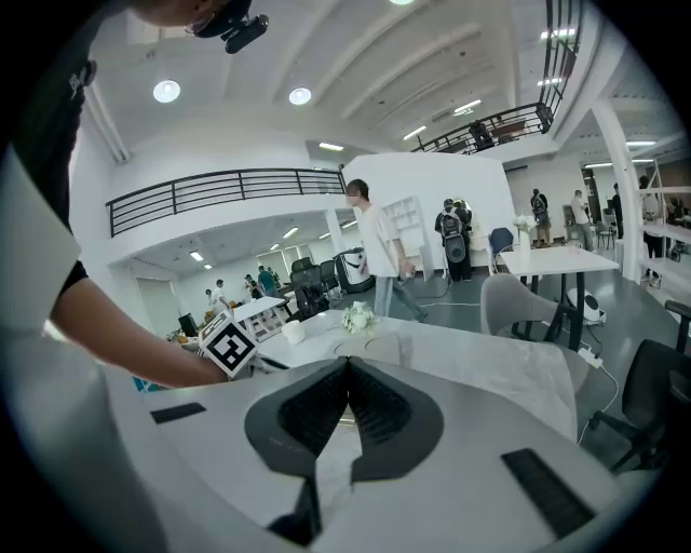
How far back from the lens is the spot at pixel (404, 196) in m? Number only.
Answer:
3.55
Tell me the distance between the spot at pixel (270, 266) and the spot at pixel (424, 173). (Unit: m) Number only.
Answer:
6.76
Please tell me the depth of the spot at pixel (270, 266) as seen from the camera. (Unit: m) Number only.
Answer:
6.94
How far is the spot at pixel (404, 196) to the spot at pixel (357, 165) in m? Number only.
Answer:
1.76
Guess how far the spot at pixel (405, 181) is from the lens. (Unit: m) Number only.
Answer:
3.42
Can you measure the spot at pixel (300, 307) to the spot at pixel (405, 181) in m? Number only.
Answer:
3.56
